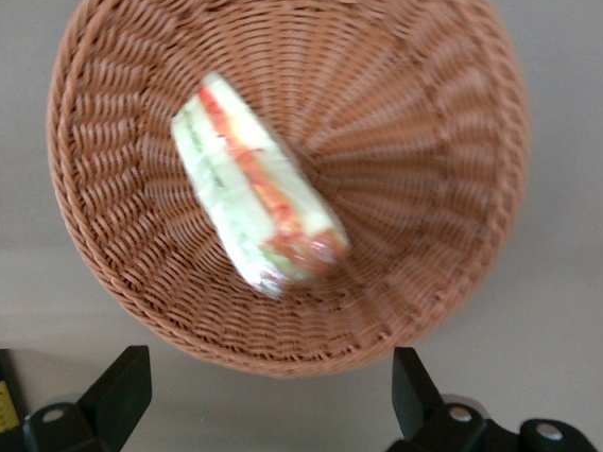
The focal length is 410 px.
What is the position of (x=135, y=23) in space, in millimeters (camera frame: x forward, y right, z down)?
(247, -101, -122)

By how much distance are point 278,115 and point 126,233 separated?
0.448 ft

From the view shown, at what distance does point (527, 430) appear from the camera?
97mm

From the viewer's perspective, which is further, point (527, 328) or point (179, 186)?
point (527, 328)

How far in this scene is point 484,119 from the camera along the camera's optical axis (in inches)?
9.63

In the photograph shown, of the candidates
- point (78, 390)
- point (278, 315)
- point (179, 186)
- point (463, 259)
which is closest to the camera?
point (463, 259)

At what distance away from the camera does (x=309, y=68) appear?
10.79 inches

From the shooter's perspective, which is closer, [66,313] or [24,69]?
[24,69]

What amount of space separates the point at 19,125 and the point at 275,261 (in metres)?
0.26

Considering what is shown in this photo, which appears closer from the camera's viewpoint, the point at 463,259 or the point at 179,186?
the point at 463,259

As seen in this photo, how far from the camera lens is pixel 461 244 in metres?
0.27

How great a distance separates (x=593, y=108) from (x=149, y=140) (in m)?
0.31

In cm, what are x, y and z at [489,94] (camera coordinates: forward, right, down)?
(23.5, 10.9, -7.6)

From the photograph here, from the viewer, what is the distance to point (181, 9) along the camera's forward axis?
256mm

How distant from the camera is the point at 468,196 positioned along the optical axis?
0.27m

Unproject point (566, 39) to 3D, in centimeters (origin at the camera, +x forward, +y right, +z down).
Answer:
(26.2, 17.2, -12.1)

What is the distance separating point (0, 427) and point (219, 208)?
33.3cm

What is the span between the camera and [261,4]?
264 mm

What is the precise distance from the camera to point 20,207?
0.34m

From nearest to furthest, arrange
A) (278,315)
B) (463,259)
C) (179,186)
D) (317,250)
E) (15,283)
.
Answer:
(317,250) < (463,259) < (179,186) < (278,315) < (15,283)

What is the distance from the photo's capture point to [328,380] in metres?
0.36

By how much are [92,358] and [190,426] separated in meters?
0.11

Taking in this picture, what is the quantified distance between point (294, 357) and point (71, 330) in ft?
0.70
